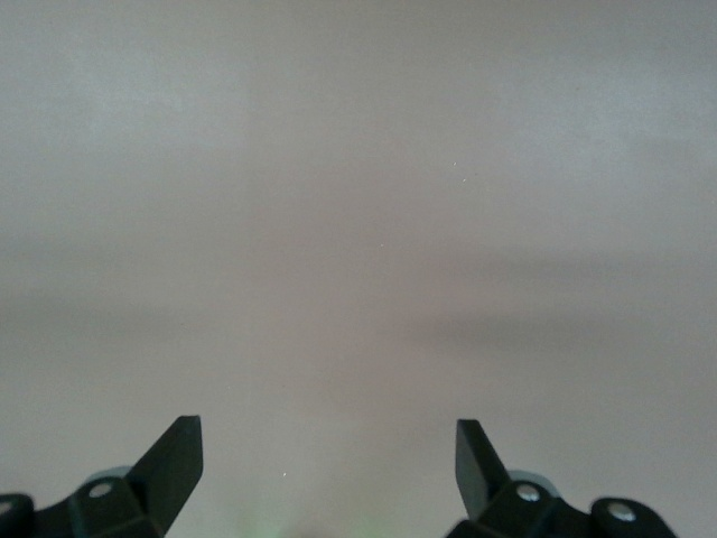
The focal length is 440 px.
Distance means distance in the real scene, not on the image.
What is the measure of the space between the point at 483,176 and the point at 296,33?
27.0cm

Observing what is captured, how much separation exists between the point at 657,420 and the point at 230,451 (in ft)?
2.006

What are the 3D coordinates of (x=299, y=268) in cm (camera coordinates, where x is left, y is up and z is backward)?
(7.8, 0.3, -54.8)

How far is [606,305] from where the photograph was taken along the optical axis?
569mm

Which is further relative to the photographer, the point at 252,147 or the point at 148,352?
the point at 148,352

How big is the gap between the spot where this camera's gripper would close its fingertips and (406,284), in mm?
400

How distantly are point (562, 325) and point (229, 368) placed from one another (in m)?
0.450

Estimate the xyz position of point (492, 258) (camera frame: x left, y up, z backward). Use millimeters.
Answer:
(-166, 16, -550)

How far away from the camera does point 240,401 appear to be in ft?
1.950

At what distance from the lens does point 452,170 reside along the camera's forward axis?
52.2 cm

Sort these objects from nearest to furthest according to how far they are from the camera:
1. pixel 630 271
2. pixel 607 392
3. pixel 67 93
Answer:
pixel 67 93, pixel 630 271, pixel 607 392

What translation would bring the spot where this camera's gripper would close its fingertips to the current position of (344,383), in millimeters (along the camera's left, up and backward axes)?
(12, -94, -426)

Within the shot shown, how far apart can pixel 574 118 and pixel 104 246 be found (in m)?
0.590

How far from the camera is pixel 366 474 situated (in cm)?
62.8

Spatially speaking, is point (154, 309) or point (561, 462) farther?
point (561, 462)

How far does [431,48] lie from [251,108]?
21.6 centimetres

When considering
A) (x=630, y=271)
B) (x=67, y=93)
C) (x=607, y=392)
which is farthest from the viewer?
(x=607, y=392)

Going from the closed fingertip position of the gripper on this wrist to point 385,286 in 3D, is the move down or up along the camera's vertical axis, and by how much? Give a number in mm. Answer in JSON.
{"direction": "up", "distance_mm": 40}

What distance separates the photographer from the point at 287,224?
0.534 metres

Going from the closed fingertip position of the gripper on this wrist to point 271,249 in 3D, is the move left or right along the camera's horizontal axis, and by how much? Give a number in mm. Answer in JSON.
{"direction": "left", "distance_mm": 101}

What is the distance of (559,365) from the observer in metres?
0.589

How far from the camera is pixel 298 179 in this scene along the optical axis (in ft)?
1.707

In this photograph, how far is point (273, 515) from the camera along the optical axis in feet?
2.113

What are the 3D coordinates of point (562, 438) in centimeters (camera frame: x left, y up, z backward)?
(-29.0, -24.2, -61.8)

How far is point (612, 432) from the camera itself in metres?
0.618

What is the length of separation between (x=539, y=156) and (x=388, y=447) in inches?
17.28

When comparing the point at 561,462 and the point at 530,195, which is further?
the point at 561,462
